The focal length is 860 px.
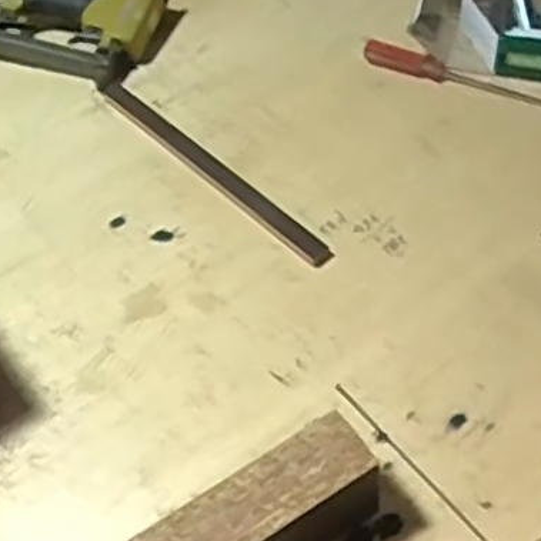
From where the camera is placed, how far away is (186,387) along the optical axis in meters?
0.703

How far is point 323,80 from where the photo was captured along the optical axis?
0.904 m

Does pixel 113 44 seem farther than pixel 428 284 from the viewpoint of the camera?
Yes

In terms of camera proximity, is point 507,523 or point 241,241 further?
point 241,241

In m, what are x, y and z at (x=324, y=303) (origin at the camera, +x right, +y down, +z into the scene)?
(0.047, 0.028, 0.738)

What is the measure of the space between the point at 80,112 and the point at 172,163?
0.130 metres

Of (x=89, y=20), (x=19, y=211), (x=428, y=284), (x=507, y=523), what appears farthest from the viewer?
(x=89, y=20)

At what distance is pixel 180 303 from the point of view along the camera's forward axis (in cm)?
75.0

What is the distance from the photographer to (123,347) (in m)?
0.725

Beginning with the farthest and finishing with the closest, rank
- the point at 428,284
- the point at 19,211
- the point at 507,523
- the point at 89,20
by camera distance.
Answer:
the point at 89,20, the point at 19,211, the point at 428,284, the point at 507,523

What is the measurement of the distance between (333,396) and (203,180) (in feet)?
0.844

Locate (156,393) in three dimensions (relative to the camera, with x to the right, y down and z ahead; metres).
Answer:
(-0.094, 0.101, 0.702)

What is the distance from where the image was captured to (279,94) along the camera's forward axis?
0.893 m

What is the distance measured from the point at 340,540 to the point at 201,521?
120 millimetres

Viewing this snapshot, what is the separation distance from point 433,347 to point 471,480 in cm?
11.5

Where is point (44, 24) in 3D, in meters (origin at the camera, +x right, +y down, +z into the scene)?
(-0.245, -0.266, 0.941)

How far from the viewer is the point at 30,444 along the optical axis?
26.75 inches

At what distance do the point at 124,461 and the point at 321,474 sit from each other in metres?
0.183

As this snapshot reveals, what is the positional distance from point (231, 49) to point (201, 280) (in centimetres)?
30.4

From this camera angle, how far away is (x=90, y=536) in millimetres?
633

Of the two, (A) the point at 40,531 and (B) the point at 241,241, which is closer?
(A) the point at 40,531

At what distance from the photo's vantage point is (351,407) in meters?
0.676

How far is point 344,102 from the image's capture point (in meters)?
0.878
